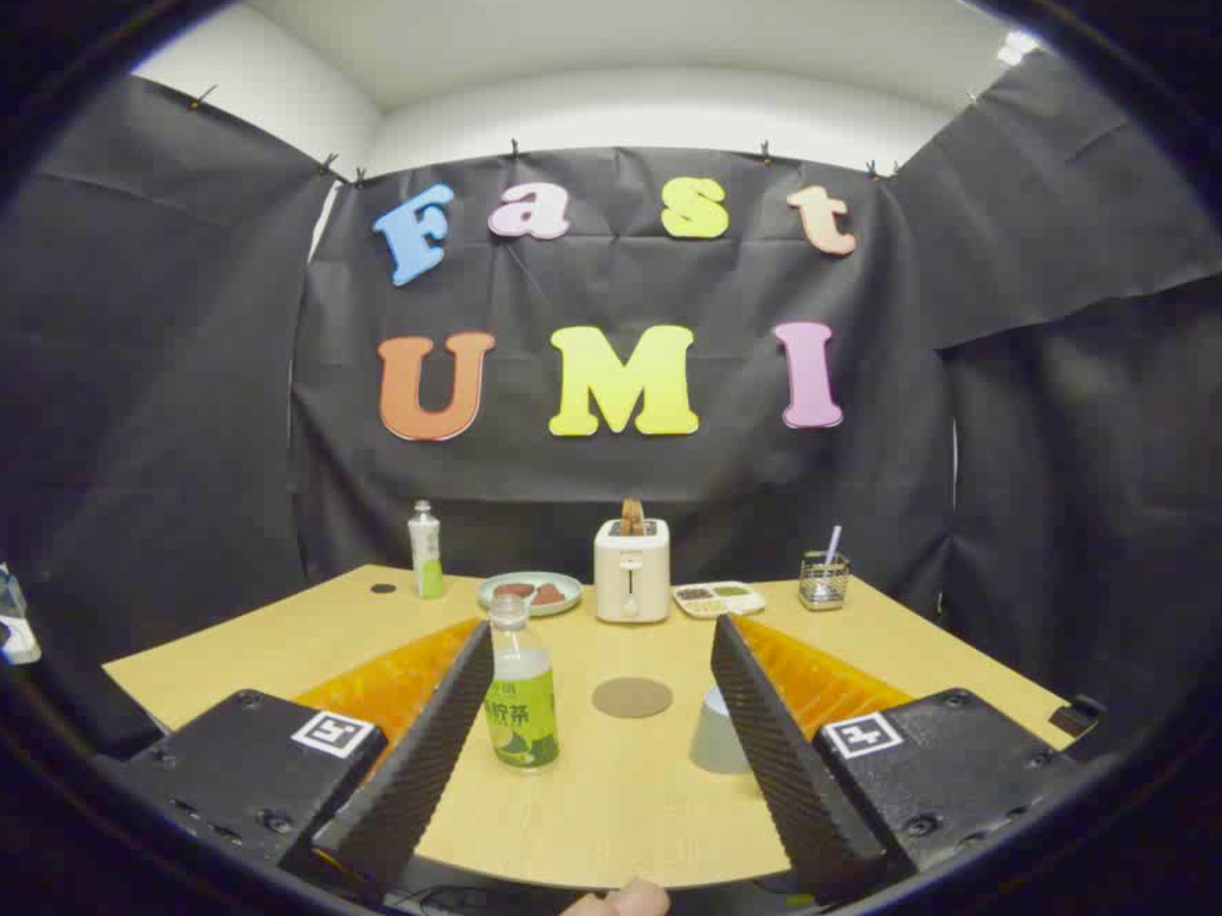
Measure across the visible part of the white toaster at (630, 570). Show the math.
Actual size ≈ 12.2 cm
Endpoints: (594, 570), (669, 570)
Apparent size = 669 - 594 = 75 px
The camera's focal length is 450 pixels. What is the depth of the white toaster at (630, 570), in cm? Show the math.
Depth = focal length * actual size / apparent size = 450 * 12.2 / 75 = 73.2 cm
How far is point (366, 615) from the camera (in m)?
0.65
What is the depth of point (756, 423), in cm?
101.9
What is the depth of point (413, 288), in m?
1.06
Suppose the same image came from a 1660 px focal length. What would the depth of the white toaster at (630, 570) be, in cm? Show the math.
Depth = focal length * actual size / apparent size = 1660 * 12.2 / 75 = 270.0 cm
